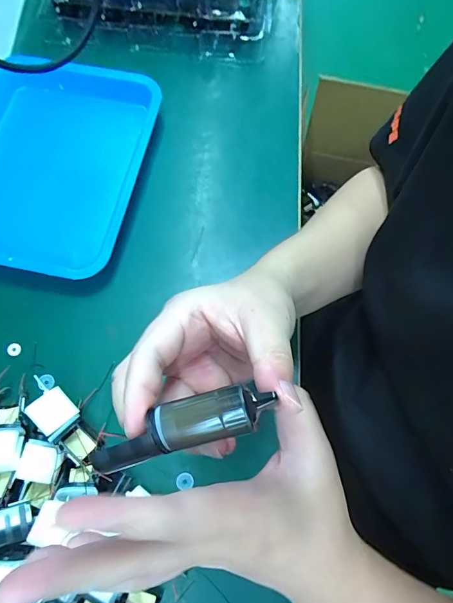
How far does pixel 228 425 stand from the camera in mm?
177

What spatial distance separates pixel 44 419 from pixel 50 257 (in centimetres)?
18.4

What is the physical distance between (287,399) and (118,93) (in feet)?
1.636

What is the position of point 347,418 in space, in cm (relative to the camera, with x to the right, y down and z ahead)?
(11.4, 11.2, 35.8)

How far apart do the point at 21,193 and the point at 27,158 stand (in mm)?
53

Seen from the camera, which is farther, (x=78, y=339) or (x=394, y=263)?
(x=78, y=339)

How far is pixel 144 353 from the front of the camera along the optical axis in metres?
0.204

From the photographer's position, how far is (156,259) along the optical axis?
452mm

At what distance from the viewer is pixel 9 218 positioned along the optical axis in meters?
0.482

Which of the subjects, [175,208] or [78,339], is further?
[175,208]

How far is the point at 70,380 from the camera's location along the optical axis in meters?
0.409

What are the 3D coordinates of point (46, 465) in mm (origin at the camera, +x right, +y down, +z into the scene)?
(-170, 156, 346)

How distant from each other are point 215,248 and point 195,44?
0.964ft

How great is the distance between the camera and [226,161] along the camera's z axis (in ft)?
1.733

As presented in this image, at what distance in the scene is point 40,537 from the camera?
299 mm

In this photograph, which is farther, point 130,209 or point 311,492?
point 130,209

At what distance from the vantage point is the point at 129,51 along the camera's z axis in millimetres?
580

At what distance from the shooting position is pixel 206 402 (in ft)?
0.599

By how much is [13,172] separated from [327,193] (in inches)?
34.85

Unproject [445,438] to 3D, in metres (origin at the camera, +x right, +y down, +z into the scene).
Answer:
(0.154, 0.098, 0.265)

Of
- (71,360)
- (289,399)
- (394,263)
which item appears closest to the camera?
(289,399)

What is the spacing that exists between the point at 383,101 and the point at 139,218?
73.0 cm

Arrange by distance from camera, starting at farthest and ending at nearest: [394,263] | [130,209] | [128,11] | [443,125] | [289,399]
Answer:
[128,11], [130,209], [394,263], [443,125], [289,399]
